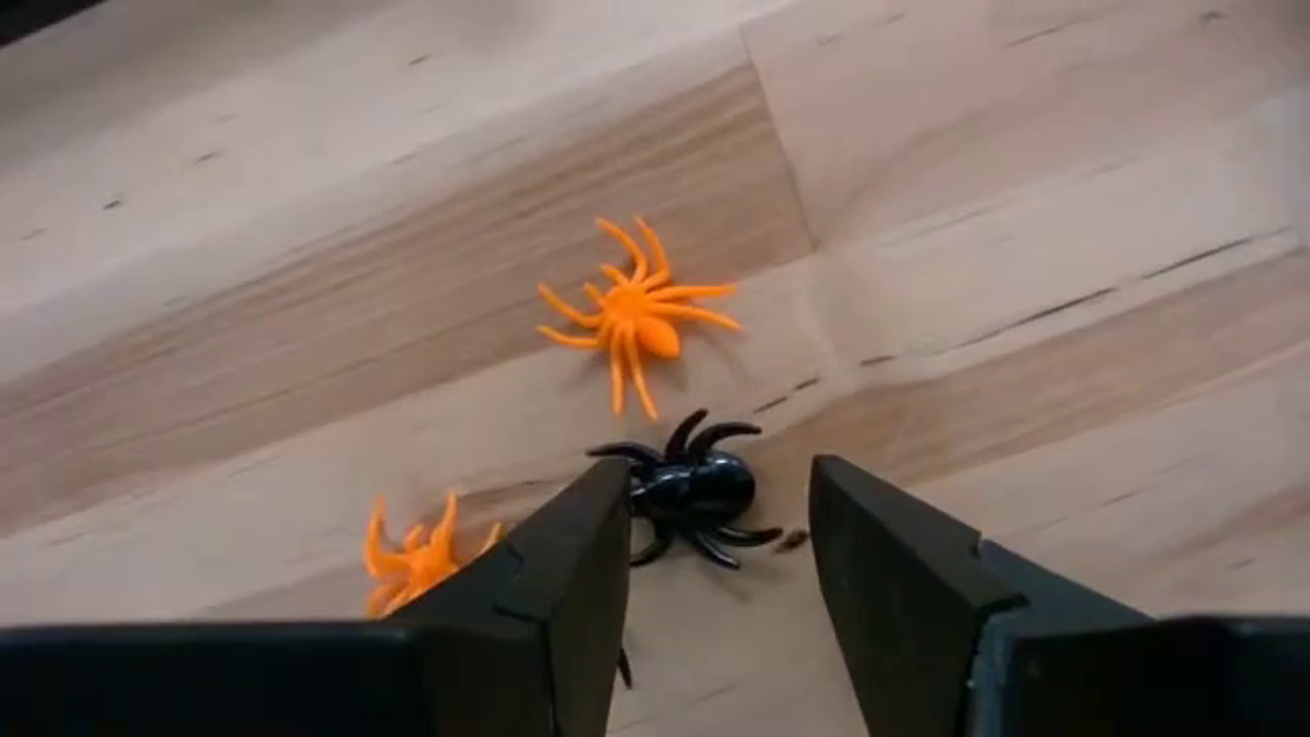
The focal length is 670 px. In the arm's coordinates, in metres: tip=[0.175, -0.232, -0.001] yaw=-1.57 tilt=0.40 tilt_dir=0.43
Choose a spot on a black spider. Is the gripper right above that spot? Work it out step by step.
Black spider: at (692, 482)
Going straight down, the gripper lands at: (734, 475)
Offset right in the image ≈ -0.007 m
Offset up in the image ≈ -0.001 m
Image right, in the arm's axes = (cos(yaw), sin(yaw)) = (cos(-1.57), sin(-1.57)) = (0.001, -1.000)
Image up, in the arm's axes = (-sin(yaw), cos(yaw)) = (1.000, 0.001)
Move = offset right × image right + offset up × image up = -0.007 × (0.001, -1.000) + (-0.001) × (1.000, 0.001) = (-0.001, 0.007) m
Goal = tip + move = (0.175, -0.232) + (-0.001, 0.007) = (0.174, -0.225) m
Distance to move = √((-0.001)² + 0.007²) = 0.007 m
Lined up (within 0.02 m)? 0.007 < 0.02, so yes
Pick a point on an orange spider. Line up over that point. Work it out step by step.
Orange spider: at (639, 306)
Going straight down, the gripper lands at: (734, 475)
Offset right in the image ≈ -0.017 m
Offset up in the image ≈ 0.030 m
Image right, in the arm's axes = (cos(yaw), sin(yaw)) = (cos(-1.57), sin(-1.57)) = (0.001, -1.000)
Image up, in the arm's axes = (-sin(yaw), cos(yaw)) = (1.000, 0.001)
Move = offset right × image right + offset up × image up = -0.017 × (0.001, -1.000) + 0.030 × (1.000, 0.001) = (0.030, 0.017) m
Goal = tip + move = (0.175, -0.232) + (0.030, 0.017) = (0.205, -0.215) m
Distance to move = √(0.030² + 0.017²) = 0.034 m
Already lined up (within 0.02 m)? 0.034 ≥ 0.02, so no
